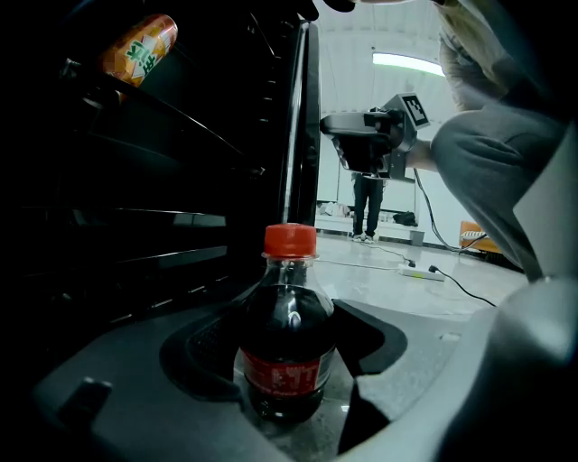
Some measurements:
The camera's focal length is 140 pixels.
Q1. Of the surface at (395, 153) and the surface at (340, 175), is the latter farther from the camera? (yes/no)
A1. Yes.

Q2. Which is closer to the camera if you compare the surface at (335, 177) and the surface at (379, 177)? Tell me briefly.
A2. The surface at (379, 177) is in front.

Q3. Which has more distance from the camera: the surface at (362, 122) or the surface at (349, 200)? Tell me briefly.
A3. Looks like the surface at (349, 200).

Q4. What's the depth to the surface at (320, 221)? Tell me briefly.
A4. Maybe 296 centimetres.

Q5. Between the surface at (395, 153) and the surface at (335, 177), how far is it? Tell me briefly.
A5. Estimated: 329 centimetres.

